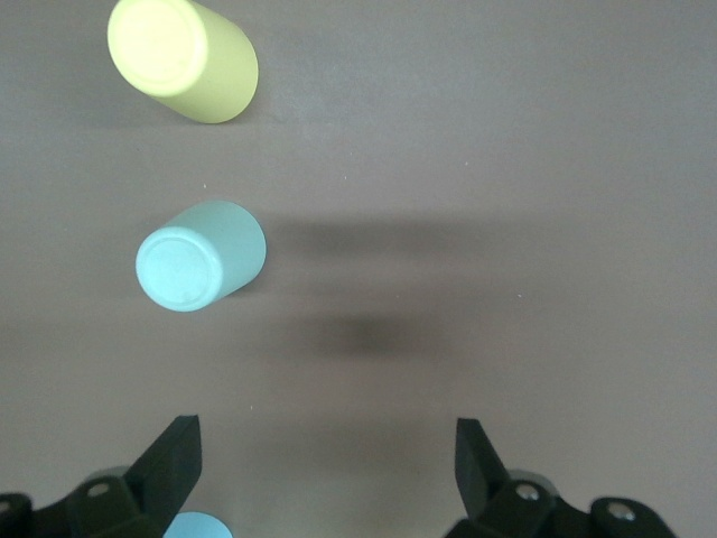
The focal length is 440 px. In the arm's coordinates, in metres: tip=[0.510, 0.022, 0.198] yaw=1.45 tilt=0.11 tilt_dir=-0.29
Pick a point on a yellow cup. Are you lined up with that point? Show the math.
Yellow cup: pixel (177, 50)
Where the gripper would land: (350, 287)
Gap right in the picture ≈ -0.091 m
Gap up in the picture ≈ 0.161 m
Picture right, in the arm's axes = (cos(yaw), sin(yaw)) = (cos(1.45), sin(1.45)) = (0.121, 0.993)
Picture up, in the arm's axes = (-sin(yaw), cos(yaw)) = (-0.993, 0.121)
Move = gap right * picture right + gap up * picture up = -0.091 * (0.121, 0.993) + 0.161 * (-0.993, 0.121) = (-0.171, -0.071) m
Target = tip + move = (0.510, 0.022) + (-0.171, -0.071) = (0.339, -0.049) m
Length of the move = sqrt((-0.171)^2 + (-0.071)^2) = 0.185 m
Lined up (within 0.02 m)? 0.185 >= 0.02, so no
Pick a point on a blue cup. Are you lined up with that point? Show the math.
Blue cup: pixel (207, 252)
Where the gripper would land: (350, 287)
Gap right in the picture ≈ -0.085 m
Gap up in the picture ≈ 0.046 m
Picture right, in the arm's axes = (cos(yaw), sin(yaw)) = (cos(1.45), sin(1.45)) = (0.121, 0.993)
Picture up, in the arm's axes = (-sin(yaw), cos(yaw)) = (-0.993, 0.121)
Move = gap right * picture right + gap up * picture up = -0.085 * (0.121, 0.993) + 0.046 * (-0.993, 0.121) = (-0.056, -0.079) m
Target = tip + move = (0.510, 0.022) + (-0.056, -0.079) = (0.454, -0.057) m
Length of the move = sqrt((-0.056)^2 + (-0.079)^2) = 0.097 m
Lined up (within 0.02 m)? 0.097 >= 0.02, so no
